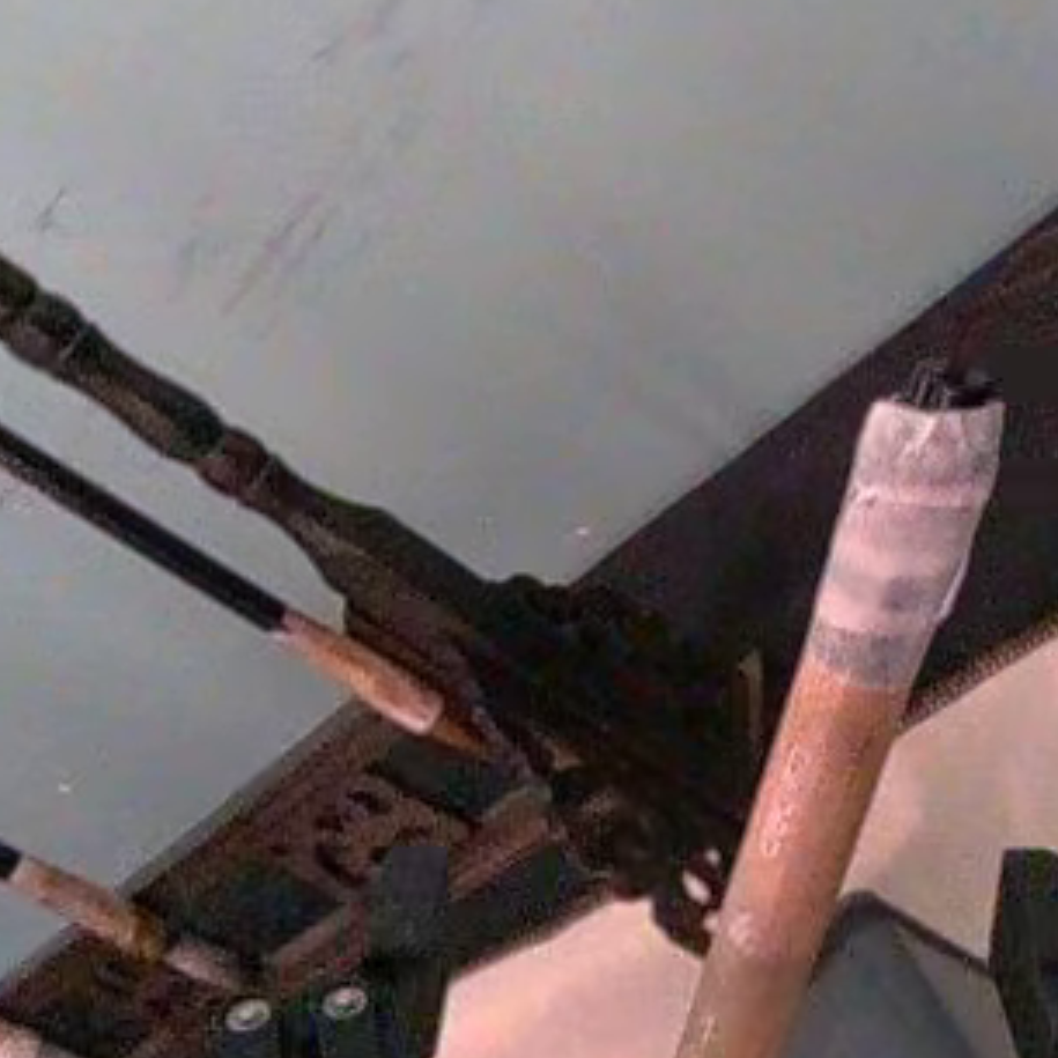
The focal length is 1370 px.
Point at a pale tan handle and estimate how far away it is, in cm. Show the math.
Position in the image: (785, 844)
Edges: (766, 752), (876, 786)
Size in pixels = √((876 - 766)² + (786 - 752)²) = 115 px
True size ≈ 1.3 cm
Distance from the camera = focal length · true size / size in pixels = 1370 · 1.3 / 115 = 15.5 cm
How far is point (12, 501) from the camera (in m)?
0.502
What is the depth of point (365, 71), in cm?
39.0
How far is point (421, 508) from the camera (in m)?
0.495
